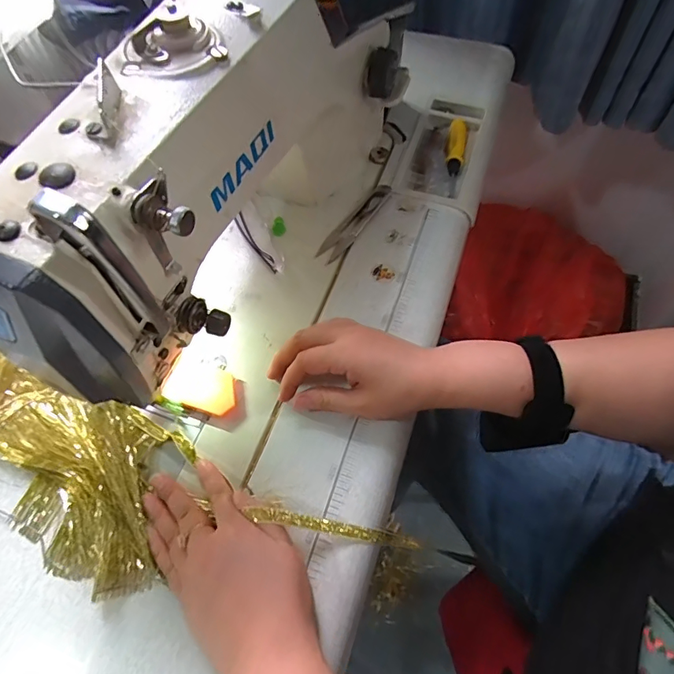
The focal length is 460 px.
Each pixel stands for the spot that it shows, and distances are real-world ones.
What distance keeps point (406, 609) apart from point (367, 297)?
2.570 ft

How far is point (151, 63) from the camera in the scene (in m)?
0.27

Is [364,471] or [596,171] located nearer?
[364,471]

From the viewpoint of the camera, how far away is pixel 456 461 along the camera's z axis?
20.44 inches

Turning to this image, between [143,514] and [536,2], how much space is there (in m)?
0.89

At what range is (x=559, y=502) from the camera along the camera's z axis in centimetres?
46.7

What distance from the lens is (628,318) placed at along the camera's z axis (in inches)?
47.79

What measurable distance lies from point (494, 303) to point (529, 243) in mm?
232

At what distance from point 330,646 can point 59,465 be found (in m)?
0.24

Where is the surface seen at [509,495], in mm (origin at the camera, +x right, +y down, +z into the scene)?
(185, 169, 491)

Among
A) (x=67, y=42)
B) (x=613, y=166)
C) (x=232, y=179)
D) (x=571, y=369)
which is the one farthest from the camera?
(x=613, y=166)

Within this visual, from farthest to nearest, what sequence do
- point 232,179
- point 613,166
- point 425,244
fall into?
point 613,166
point 425,244
point 232,179

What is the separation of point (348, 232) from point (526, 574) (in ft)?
1.34

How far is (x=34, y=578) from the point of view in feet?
1.10

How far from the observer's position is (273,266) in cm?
46.8

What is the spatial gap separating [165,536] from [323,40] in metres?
0.40

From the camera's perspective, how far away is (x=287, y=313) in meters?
0.45

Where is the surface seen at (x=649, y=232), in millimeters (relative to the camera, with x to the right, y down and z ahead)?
(789, -263, 1157)

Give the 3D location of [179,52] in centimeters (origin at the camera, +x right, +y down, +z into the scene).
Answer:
(-9.2, -16.7, 26.9)

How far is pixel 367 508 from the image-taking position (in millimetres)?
357

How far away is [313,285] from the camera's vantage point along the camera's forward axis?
0.46 meters

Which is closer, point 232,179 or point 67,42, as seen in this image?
point 232,179

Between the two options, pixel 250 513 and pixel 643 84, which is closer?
pixel 250 513
